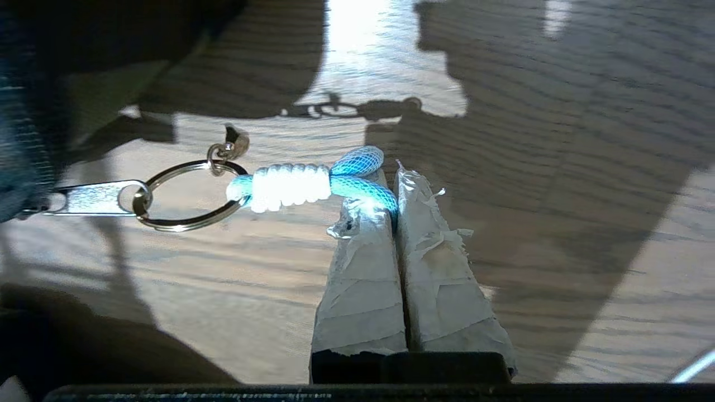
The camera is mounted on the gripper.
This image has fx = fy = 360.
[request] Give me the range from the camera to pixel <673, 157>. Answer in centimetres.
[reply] 21.8 cm
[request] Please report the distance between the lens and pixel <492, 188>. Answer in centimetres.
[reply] 23.9 cm
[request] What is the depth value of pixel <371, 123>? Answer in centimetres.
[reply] 22.2 cm
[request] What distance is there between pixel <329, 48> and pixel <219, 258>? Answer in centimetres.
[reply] 18.6 cm
